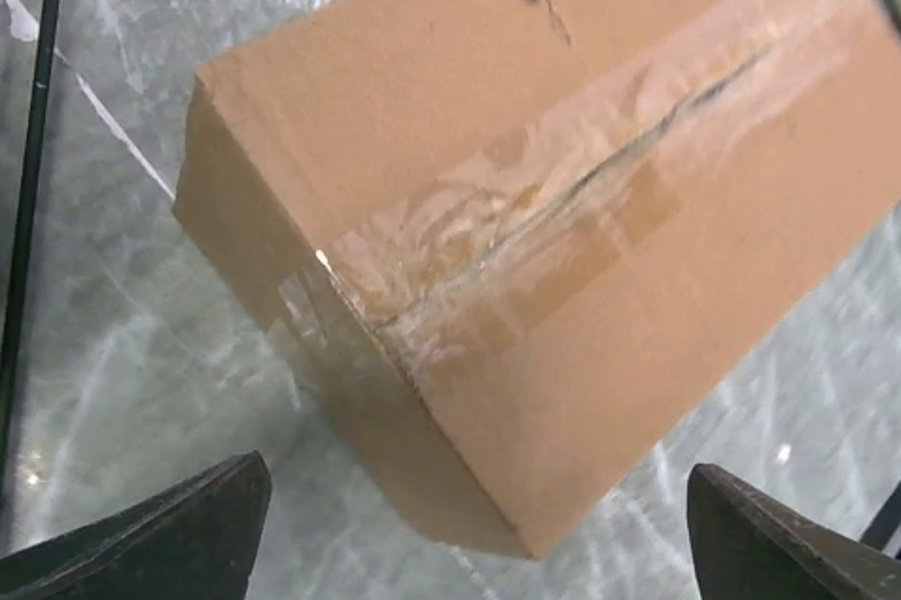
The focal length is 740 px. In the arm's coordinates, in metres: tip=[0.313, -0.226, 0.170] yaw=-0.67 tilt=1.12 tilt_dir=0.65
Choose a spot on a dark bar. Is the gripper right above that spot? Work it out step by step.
Dark bar: pixel (44, 59)
Spot straight below the gripper: (312, 494)
Gap right in the image ≈ -0.106 m
Gap up in the image ≈ 0.151 m
Image right, in the arm's axes = (cos(yaw), sin(yaw)) = (cos(-0.67), sin(-0.67)) = (0.784, -0.621)
Image up, in the arm's axes = (-sin(yaw), cos(yaw)) = (0.621, 0.784)
Move = gap right * image right + gap up * image up = -0.106 * (0.784, -0.621) + 0.151 * (0.621, 0.784) = (0.011, 0.184) m
Target = tip + move = (0.313, -0.226) + (0.011, 0.184) = (0.324, -0.042) m
Distance to move = sqrt(0.011^2 + 0.184^2) = 0.184 m
Lined up (within 0.02 m)? 0.184 >= 0.02, so no
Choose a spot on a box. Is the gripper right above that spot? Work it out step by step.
Box: pixel (515, 192)
Spot straight below the gripper: (312, 494)
Gap right in the image ≈ 0.034 m
Gap up in the image ≈ 0.089 m
Image right, in the arm's axes = (cos(yaw), sin(yaw)) = (cos(-0.67), sin(-0.67)) = (0.784, -0.621)
Image up, in the arm's axes = (-sin(yaw), cos(yaw)) = (0.621, 0.784)
Move = gap right * image right + gap up * image up = 0.034 * (0.784, -0.621) + 0.089 * (0.621, 0.784) = (0.082, 0.049) m
Target = tip + move = (0.313, -0.226) + (0.082, 0.049) = (0.395, -0.177) m
Distance to move = sqrt(0.082^2 + 0.049^2) = 0.096 m
Lined up (within 0.02 m)? 0.096 >= 0.02, so no
